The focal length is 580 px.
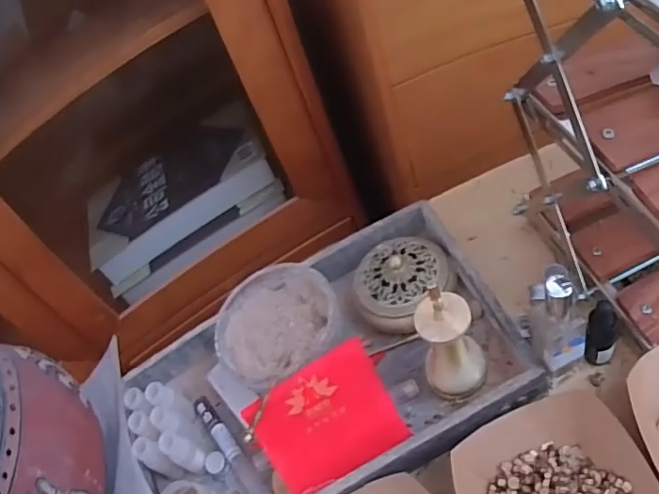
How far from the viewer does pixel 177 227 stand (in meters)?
0.73

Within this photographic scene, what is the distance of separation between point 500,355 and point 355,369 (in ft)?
0.37

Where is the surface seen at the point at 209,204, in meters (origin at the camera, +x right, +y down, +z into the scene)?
(-0.154, -0.056, 0.724)

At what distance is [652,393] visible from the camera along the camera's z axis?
0.34m

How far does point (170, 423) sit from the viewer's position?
1.385 ft

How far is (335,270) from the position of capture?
1.537ft

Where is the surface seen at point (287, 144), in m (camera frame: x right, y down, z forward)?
(-0.052, -0.116, 0.657)

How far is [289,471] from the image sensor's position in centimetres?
37.7

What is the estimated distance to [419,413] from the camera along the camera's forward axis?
40.1 centimetres

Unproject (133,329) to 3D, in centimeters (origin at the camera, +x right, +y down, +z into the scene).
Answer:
(-26.2, 9.2, 72.7)

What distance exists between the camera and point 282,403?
377 mm

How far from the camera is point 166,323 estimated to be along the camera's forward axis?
0.74 m

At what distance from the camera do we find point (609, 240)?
40.4cm

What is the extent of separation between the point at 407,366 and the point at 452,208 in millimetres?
156

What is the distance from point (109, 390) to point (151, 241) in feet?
0.94
